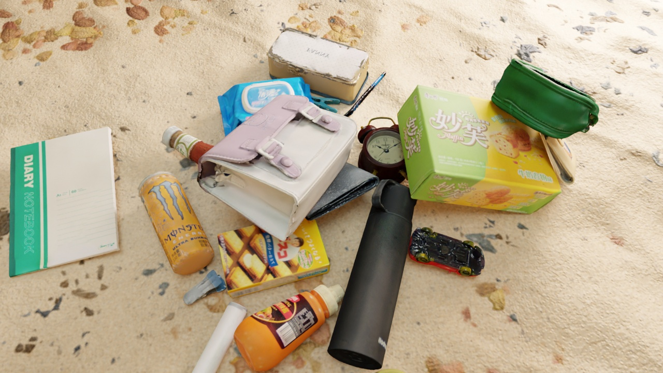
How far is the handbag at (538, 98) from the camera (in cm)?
68.7
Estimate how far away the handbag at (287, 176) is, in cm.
64.2
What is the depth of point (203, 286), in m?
0.619
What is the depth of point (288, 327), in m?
0.561
